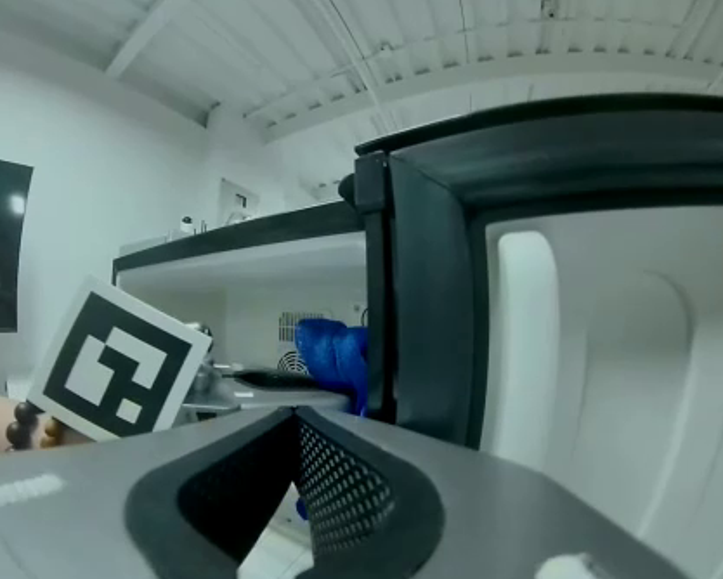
Which of these is closer to the viewer: the cloth at x=333, y=352 or the surface at x=130, y=266?
=> the cloth at x=333, y=352
distance from camera to the surface at x=288, y=149? [feet]
=> 9.0ft
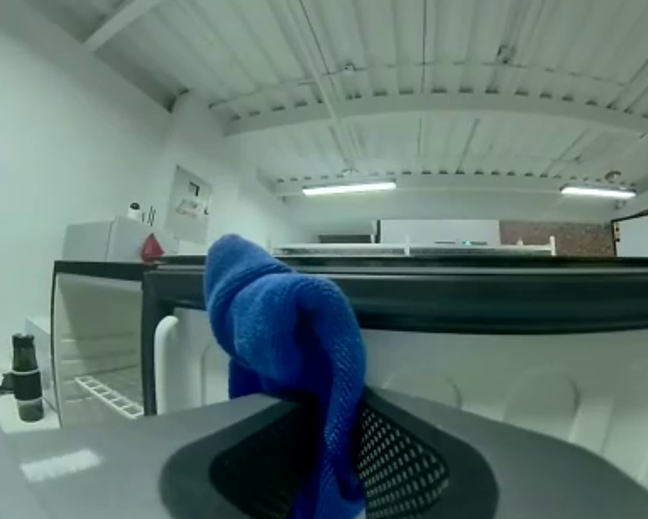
Which of these is closer to the viewer: the surface at x=481, y=195 or the crumpled blue cloth at x=283, y=327?
=> the crumpled blue cloth at x=283, y=327
distance from camera to the surface at x=225, y=142? [feet]
=> 8.3ft
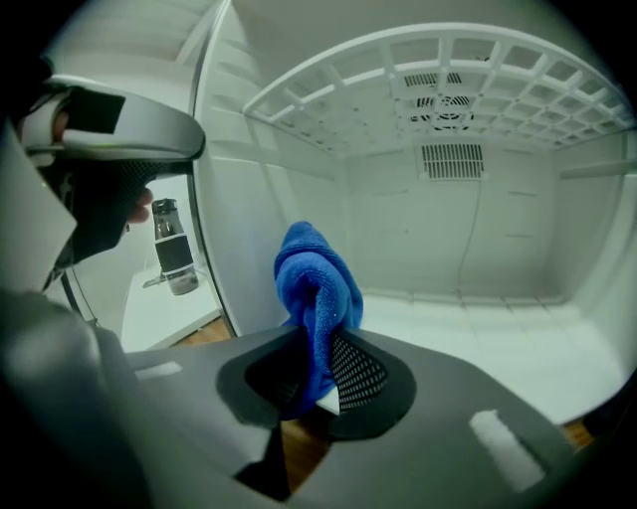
Which of these is closer to the viewer: the surface at x=276, y=188 or the bunched blue cloth at x=313, y=273?
=> the bunched blue cloth at x=313, y=273
distance from camera to the surface at x=460, y=278? [feet]
=> 0.6ft
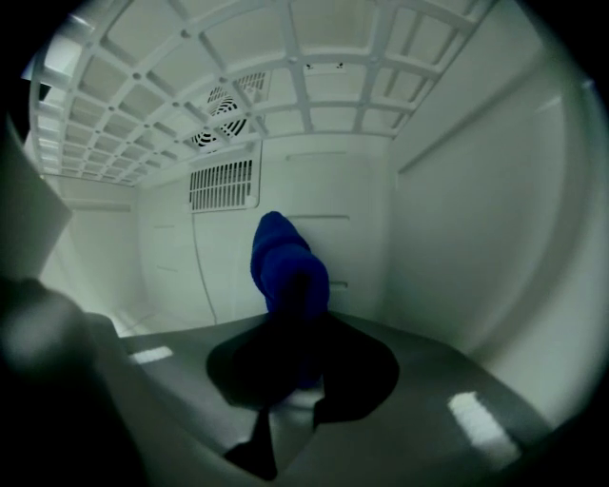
Which of these is closer to the viewer: the fan grille at x=224, y=184 or the blue cloth at x=284, y=266?
=> the blue cloth
distance from camera to the back wall at x=324, y=238? [feet]
=> 0.4ft
